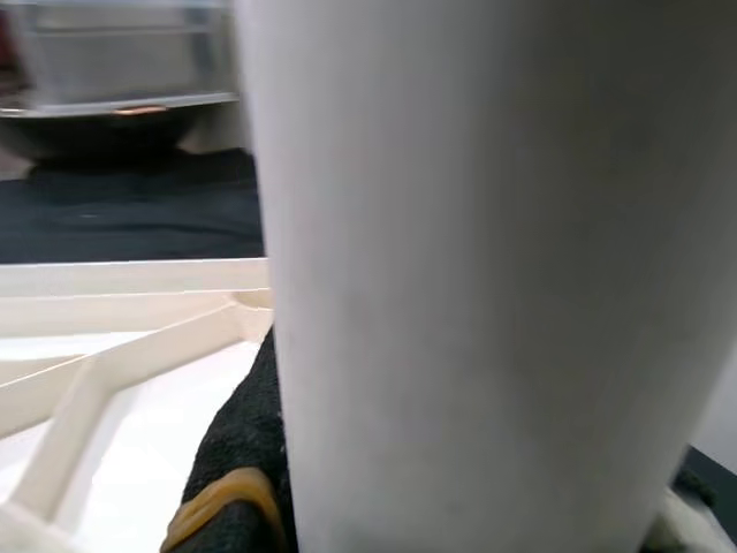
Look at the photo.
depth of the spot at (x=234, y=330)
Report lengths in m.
About 0.348 meters

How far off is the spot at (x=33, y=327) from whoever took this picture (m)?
About 0.335 meters

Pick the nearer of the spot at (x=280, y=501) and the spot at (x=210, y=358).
The spot at (x=280, y=501)

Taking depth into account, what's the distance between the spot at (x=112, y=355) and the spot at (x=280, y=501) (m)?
About 0.285 meters

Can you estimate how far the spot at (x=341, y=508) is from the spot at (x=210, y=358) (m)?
About 0.287 meters

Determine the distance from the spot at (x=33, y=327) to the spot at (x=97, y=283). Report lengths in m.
About 0.057 meters

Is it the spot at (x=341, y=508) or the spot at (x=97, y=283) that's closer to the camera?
The spot at (x=341, y=508)

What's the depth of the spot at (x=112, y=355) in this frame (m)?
About 0.304 meters

